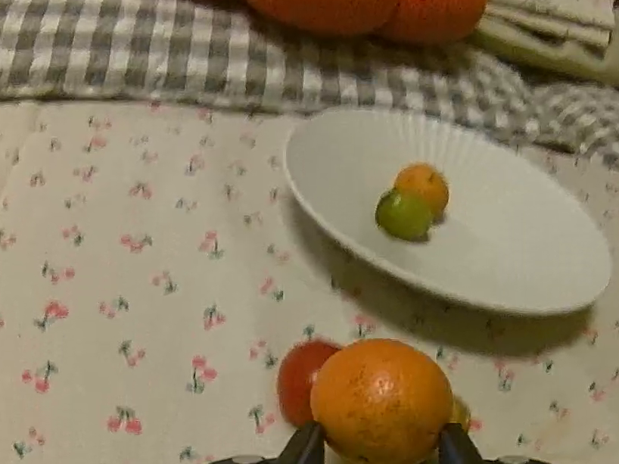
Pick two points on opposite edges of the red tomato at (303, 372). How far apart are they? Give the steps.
Real size ~ 3.4 cm
Opposite edges: (286, 419), (316, 340)
Size in pixels = sqrt((316 - 286)**2 + (419 - 340)**2) = 85 px
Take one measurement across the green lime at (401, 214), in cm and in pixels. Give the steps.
Real size ~ 3.4 cm
Opposite edges: (377, 207), (431, 223)
Size in pixels = sqrt((431 - 377)**2 + (223 - 207)**2) = 56 px
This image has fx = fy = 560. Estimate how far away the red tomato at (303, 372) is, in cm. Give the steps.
Depth = focal length * real size / size in pixels = 560 * 3.4 / 85 = 22.4 cm
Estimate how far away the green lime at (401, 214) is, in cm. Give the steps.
Depth = focal length * real size / size in pixels = 560 * 3.4 / 56 = 34.0 cm
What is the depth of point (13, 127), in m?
0.313
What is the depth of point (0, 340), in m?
0.204
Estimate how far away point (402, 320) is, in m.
0.293
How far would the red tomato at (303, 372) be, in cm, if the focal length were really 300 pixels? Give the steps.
Depth = focal length * real size / size in pixels = 300 * 3.4 / 85 = 12.0 cm
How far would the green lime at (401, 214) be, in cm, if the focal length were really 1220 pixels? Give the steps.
Depth = focal length * real size / size in pixels = 1220 * 3.4 / 56 = 74.1 cm
